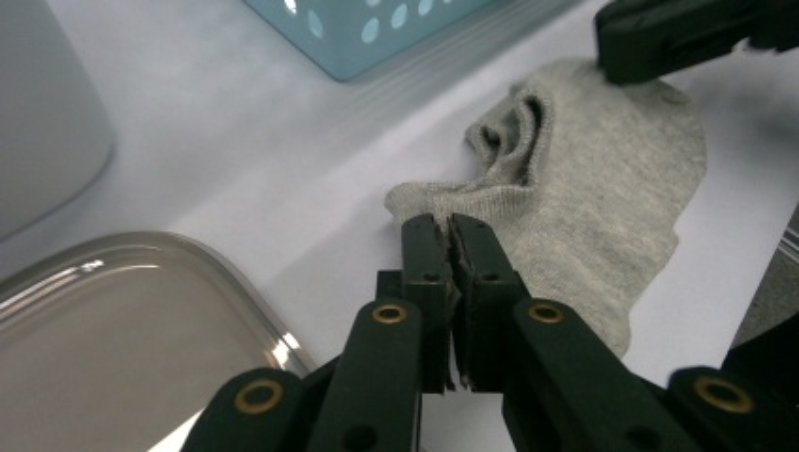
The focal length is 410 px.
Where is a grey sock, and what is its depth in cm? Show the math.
Pixel: (588, 145)
Edges: (478, 121), (677, 240)
Size in the image = √((677 - 478)² + (240 - 121)²) = 232 px
Actual size ≈ 8.5 cm
Depth = focal length × actual size / size in the image = 410 × 8.5 / 232 = 15.0 cm
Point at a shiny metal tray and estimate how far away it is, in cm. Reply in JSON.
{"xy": [136, 321], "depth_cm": 11.1}
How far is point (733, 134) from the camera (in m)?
0.19
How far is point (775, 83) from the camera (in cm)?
20.9
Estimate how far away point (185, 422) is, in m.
0.10
